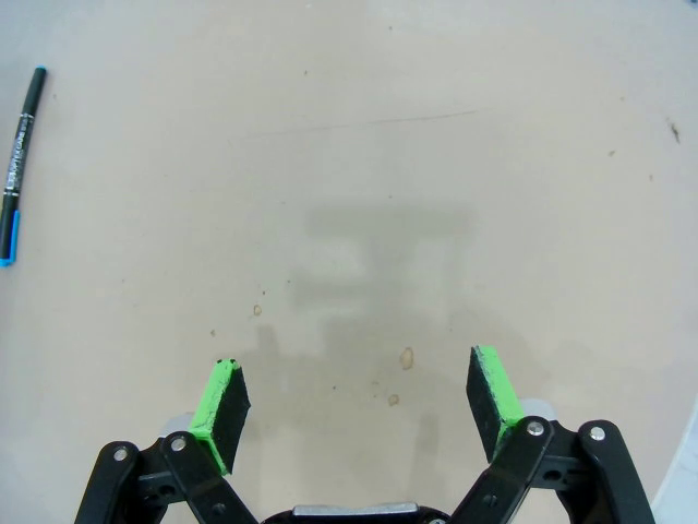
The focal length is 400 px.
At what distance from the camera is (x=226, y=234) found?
18.9cm

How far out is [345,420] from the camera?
0.630ft

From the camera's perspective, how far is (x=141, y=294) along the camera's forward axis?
0.624 feet

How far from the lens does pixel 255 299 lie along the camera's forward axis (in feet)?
0.623

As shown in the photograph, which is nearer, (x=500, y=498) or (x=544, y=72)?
(x=500, y=498)

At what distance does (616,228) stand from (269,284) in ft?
0.628

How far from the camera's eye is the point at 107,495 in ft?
0.222

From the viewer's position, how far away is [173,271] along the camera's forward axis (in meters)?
0.190

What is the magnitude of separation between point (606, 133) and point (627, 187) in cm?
3.3

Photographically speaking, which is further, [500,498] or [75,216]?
[75,216]

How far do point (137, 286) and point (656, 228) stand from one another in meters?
0.299

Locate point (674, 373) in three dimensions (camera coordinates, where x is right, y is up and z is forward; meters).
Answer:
(0.213, -0.068, 0.191)

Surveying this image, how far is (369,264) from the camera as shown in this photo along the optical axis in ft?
0.619

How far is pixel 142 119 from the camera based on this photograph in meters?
0.186

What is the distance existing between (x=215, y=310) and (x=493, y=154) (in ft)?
0.527

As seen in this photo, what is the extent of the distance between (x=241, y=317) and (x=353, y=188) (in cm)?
8.4

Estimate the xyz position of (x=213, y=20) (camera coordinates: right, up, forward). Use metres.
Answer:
(-0.077, 0.142, 0.184)

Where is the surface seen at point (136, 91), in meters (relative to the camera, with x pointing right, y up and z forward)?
(-0.120, 0.102, 0.186)

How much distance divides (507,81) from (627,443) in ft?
0.763

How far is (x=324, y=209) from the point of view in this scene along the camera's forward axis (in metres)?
0.188
